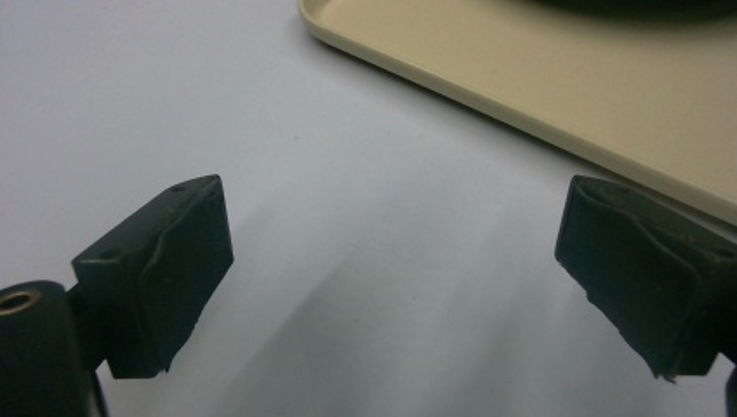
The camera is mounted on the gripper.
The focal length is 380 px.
- distance to pixel column 54, row 103 minus distance to pixel column 183, row 287: 10.6 cm
- pixel column 299, row 365 depth (from camera): 10.8 cm
- distance from pixel column 96, row 23 to pixel column 70, row 54: 3.1 cm
- pixel column 70, row 54 vs pixel column 461, row 158 farther: Pixel column 70, row 54
- pixel column 233, row 308 ↔ pixel column 461, row 158 distance: 9.8 cm
- range to pixel column 233, row 308: 11.8 cm
- pixel column 96, row 23 depth value: 22.1 cm
